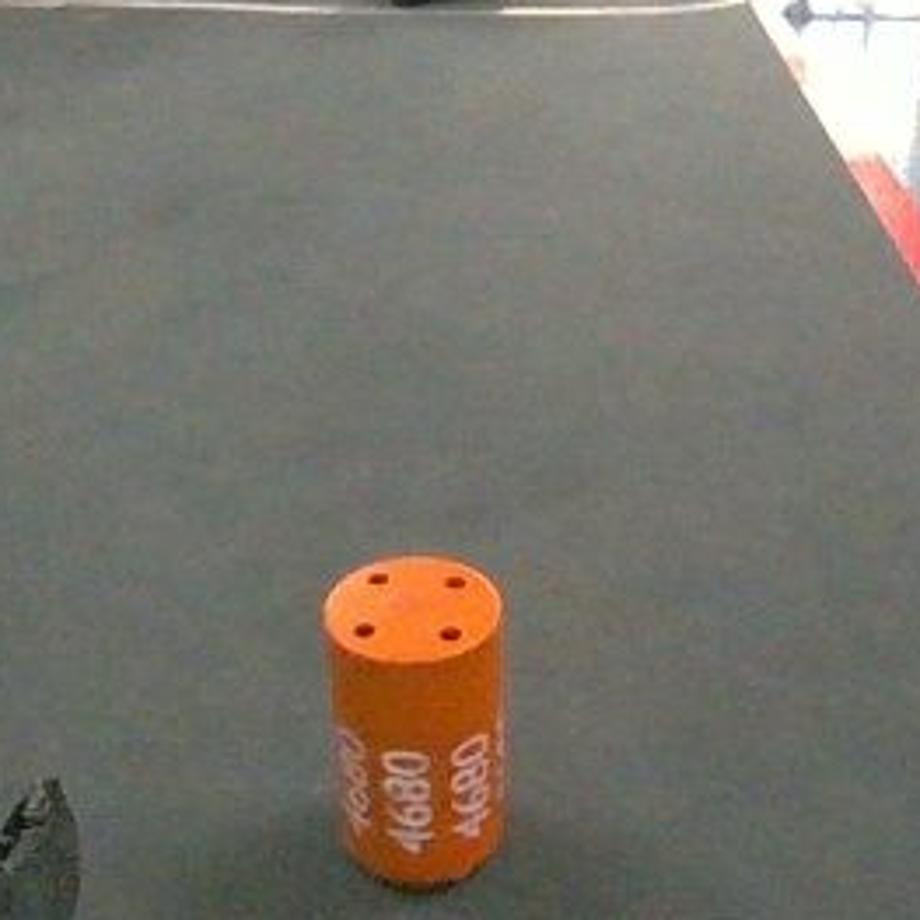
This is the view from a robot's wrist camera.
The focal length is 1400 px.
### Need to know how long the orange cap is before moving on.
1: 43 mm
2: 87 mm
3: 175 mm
2

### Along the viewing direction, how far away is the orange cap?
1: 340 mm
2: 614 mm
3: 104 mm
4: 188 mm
1

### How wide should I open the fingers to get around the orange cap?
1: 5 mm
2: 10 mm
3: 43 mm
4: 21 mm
3

